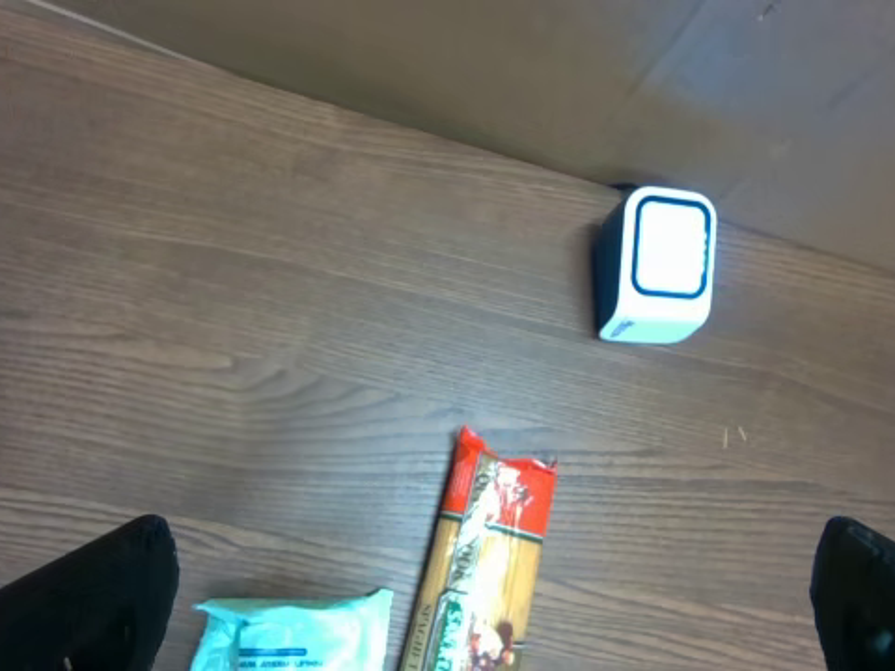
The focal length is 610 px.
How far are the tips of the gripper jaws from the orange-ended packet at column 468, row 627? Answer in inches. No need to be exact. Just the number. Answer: 15
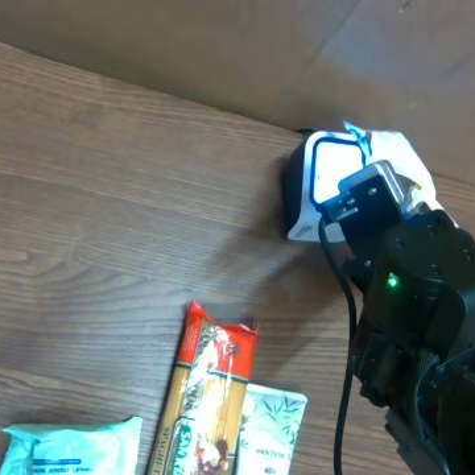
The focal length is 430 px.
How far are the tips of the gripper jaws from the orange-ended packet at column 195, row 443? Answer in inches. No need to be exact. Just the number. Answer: 15
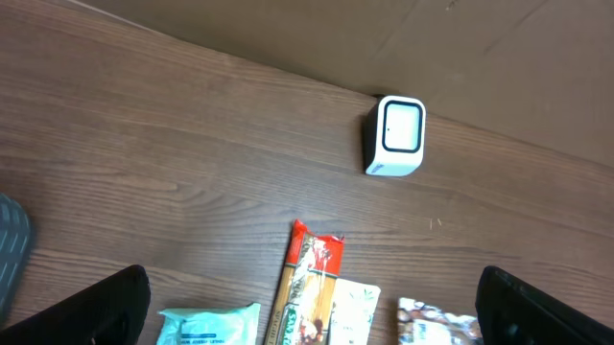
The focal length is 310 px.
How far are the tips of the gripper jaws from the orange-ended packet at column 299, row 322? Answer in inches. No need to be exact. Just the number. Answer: 15
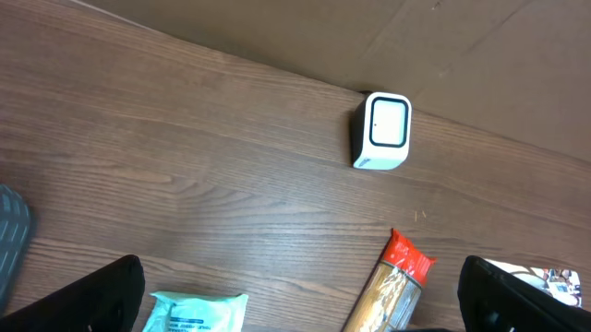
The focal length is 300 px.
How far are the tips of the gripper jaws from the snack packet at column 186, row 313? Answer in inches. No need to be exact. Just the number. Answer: 15
